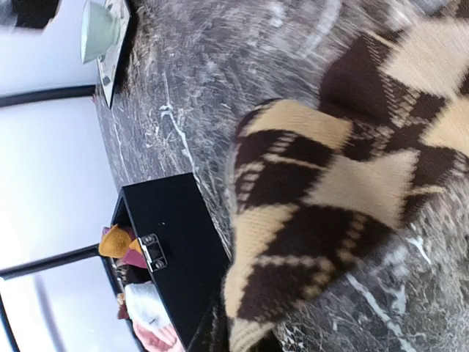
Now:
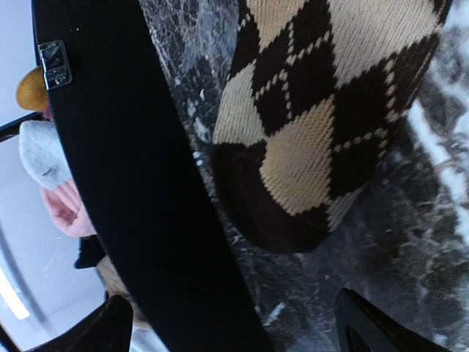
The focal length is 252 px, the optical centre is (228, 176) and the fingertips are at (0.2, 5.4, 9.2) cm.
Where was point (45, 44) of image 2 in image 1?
[144, 237]
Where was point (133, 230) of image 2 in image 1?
out of view
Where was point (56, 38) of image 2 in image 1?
[150, 231]
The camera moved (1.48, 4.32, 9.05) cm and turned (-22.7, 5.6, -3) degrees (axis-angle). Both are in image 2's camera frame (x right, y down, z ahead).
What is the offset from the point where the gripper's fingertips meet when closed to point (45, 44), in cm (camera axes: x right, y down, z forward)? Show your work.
Same point in image 1: (144, 237)
Lens distortion: too large to triangulate
Depth ≈ 10.5 cm
Right of the camera ≈ -10.6 cm
Down from the camera ≈ -7.7 cm
From the fingertips = (right, down, depth) - fingertips = (-10.6, -7.7, 10.5) - (0.2, 5.4, 9.2) = (-10.8, -13.1, 1.3) cm
Between the fingers? no
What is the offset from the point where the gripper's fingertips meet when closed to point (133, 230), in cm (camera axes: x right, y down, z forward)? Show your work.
Same point in image 1: out of view, so can't triangulate
Depth ≈ 13.4 cm
Right of the camera ≈ -5.4 cm
Down from the camera ≈ 3.1 cm
From the fingertips = (right, down, depth) - fingertips = (-5.4, 3.1, 13.4) - (0.2, 5.4, 9.2) = (-5.6, -2.3, 4.2) cm
Between the fingers? no
